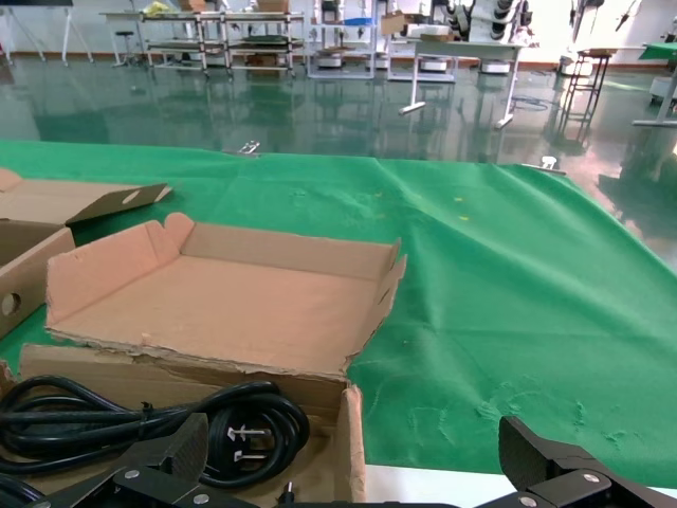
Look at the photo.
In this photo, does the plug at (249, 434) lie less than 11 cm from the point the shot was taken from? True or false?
false
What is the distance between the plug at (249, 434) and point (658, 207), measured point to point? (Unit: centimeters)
246.7
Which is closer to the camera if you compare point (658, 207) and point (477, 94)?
point (658, 207)
